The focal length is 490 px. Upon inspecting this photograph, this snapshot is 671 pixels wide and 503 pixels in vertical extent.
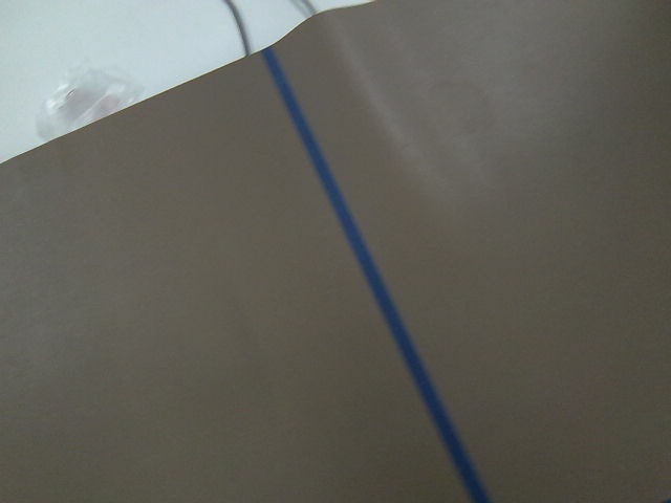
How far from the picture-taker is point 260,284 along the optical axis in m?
0.34

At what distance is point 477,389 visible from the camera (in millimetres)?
303

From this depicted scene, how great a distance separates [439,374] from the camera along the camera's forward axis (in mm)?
309

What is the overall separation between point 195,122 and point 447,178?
0.20 meters

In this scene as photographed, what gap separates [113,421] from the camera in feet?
1.08

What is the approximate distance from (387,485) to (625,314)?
182 millimetres

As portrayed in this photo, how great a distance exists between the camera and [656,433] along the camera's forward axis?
0.926 ft

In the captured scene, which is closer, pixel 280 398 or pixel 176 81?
pixel 280 398

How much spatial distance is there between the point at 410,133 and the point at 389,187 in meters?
0.04

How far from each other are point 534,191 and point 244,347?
0.739ft

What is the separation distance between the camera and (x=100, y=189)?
385 millimetres

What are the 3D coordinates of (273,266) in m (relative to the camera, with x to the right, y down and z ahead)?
(-0.044, 0.009, 0.346)

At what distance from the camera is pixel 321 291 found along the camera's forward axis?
1.101ft

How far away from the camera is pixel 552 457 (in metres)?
0.29

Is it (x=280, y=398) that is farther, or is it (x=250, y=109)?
(x=250, y=109)

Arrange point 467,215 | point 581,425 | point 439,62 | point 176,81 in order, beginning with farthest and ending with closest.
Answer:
point 176,81 → point 439,62 → point 467,215 → point 581,425

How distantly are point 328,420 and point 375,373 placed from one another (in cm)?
4.2

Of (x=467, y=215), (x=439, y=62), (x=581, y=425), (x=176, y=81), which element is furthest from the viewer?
(x=176, y=81)

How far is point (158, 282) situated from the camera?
355 mm

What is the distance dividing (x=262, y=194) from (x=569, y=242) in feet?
0.71

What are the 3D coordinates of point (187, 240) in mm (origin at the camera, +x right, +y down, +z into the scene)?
(-110, -10, 361)

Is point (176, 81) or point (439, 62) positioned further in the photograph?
point (176, 81)

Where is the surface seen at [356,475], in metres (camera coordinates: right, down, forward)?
(0.013, 0.136, 0.299)
